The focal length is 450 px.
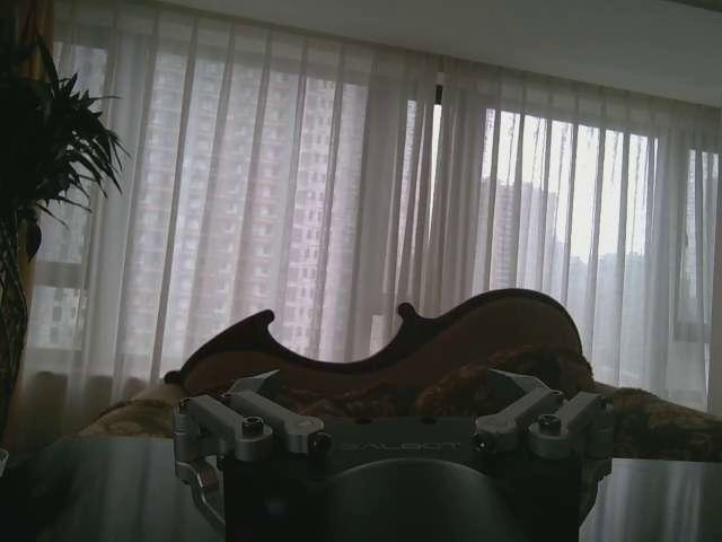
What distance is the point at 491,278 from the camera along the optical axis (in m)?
2.445

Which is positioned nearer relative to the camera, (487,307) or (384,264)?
(487,307)

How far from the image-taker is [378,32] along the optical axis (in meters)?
2.098

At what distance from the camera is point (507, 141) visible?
8.204 feet

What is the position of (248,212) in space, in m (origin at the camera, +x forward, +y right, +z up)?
(2.219, -0.563, 0.310)

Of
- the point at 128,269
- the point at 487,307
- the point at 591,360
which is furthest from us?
the point at 591,360

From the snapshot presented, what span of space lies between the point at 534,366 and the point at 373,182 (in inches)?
49.29

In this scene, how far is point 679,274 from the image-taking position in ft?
8.668

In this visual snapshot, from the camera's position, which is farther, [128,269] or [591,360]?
[591,360]

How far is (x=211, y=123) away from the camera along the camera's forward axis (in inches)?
86.80

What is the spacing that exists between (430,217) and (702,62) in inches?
55.87

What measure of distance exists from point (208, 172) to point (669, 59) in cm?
223.9

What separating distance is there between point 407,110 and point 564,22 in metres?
0.831

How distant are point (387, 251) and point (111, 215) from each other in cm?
136.5

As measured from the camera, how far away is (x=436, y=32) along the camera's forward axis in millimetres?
2041

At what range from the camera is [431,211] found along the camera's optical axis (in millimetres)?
2394

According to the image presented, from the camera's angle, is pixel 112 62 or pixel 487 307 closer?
pixel 487 307

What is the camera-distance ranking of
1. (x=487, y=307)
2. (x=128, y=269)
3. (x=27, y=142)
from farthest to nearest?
(x=128, y=269)
(x=487, y=307)
(x=27, y=142)

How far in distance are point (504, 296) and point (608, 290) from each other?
1111mm

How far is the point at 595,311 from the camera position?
253.1 cm

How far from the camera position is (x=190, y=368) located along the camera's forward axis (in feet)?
5.178

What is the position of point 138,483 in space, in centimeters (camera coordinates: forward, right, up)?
(38.8, -19.7, -18.5)

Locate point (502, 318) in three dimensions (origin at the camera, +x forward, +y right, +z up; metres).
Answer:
(1.771, 0.564, -0.176)
